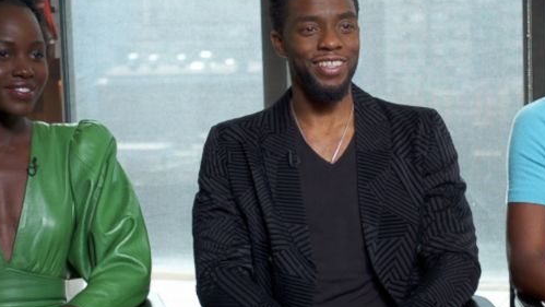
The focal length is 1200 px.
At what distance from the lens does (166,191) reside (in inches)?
168

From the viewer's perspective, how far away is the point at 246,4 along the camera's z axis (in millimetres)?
4119

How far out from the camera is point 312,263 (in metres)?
2.75

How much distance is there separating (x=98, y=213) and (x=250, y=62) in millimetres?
1433

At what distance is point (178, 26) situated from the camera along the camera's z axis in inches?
166

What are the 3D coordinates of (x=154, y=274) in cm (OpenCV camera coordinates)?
(-42, 43, 430)

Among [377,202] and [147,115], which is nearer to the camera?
[377,202]

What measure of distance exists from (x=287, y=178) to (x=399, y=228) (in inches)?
11.2

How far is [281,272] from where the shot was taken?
2.75 meters

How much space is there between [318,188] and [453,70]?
1232 mm

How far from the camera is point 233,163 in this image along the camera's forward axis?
113 inches

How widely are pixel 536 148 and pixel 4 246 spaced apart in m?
1.24

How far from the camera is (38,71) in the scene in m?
2.80

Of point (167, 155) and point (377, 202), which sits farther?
point (167, 155)

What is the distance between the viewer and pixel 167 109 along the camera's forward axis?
4.25 metres

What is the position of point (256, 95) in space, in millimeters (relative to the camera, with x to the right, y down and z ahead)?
(-56, -198, 4143)

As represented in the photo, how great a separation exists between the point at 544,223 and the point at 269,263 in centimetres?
65

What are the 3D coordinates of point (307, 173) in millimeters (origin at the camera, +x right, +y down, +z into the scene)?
(82, 46, 2809)

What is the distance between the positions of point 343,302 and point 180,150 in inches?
63.4

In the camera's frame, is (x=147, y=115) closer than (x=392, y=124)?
No

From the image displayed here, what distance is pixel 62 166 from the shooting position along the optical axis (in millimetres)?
2840
